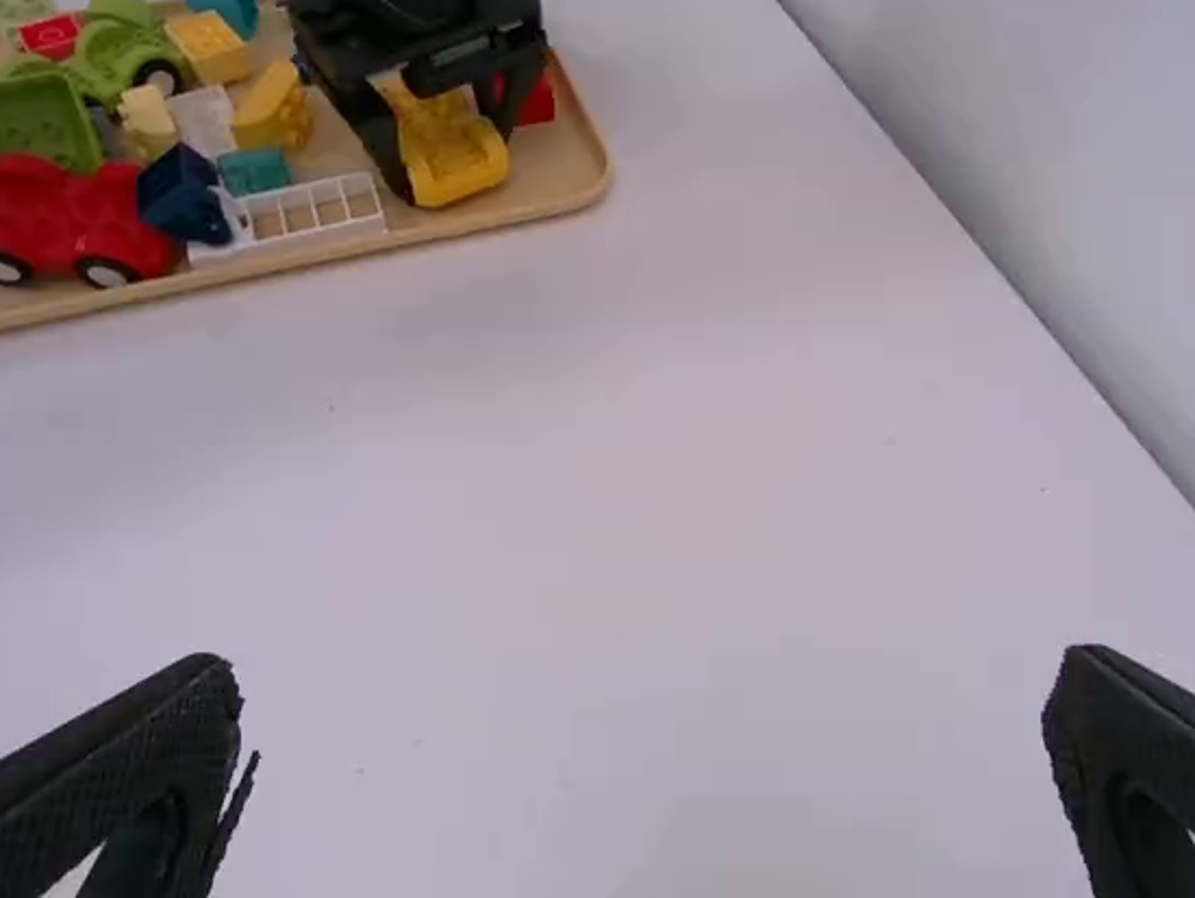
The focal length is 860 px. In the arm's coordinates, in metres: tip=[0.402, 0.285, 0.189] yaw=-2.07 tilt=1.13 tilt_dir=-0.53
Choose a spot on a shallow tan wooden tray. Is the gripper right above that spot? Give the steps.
Shallow tan wooden tray: at (568, 198)
Going straight down, the gripper lands: below the picture
Error right in the picture ≈ -0.032 m
Error up in the picture ≈ 0.338 m
Picture right, in the arm's axes = (cos(yaw), sin(yaw)) = (cos(-2.07), sin(-2.07)) = (-0.479, -0.878)
Picture up, in the arm's axes = (-sin(yaw), cos(yaw)) = (0.878, -0.479)
Move = error right × picture right + error up × picture up = -0.032 × (-0.479, -0.878) + 0.338 × (0.878, -0.479) = (0.312, -0.134) m
Goal = tip + move = (0.402, 0.285) + (0.312, -0.134) = (0.714, 0.151) m
Length of the move = √(0.312² + (-0.134)²) = 0.340 m
Lined up (within 0.02 m)? 0.340 ≥ 0.02, so no
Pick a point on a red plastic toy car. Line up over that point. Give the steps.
Red plastic toy car: at (55, 225)
Going straight down, the gripper lands: below the picture
Error right in the picture ≈ -0.270 m
Error up in the picture ≈ 0.278 m
Picture right, in the arm's axes = (cos(yaw), sin(yaw)) = (cos(-2.07), sin(-2.07)) = (-0.479, -0.878)
Picture up, in the arm's axes = (-sin(yaw), cos(yaw)) = (0.878, -0.479)
Move = error right × picture right + error up × picture up = -0.270 × (-0.479, -0.878) + 0.278 × (0.878, -0.479) = (0.373, 0.104) m
Goal = tip + move = (0.402, 0.285) + (0.373, 0.104) = (0.775, 0.389) m
Length of the move = √(0.373² + 0.104²) = 0.387 m
Lined up before the move (within 0.02 m)? 0.387 ≥ 0.02, so no
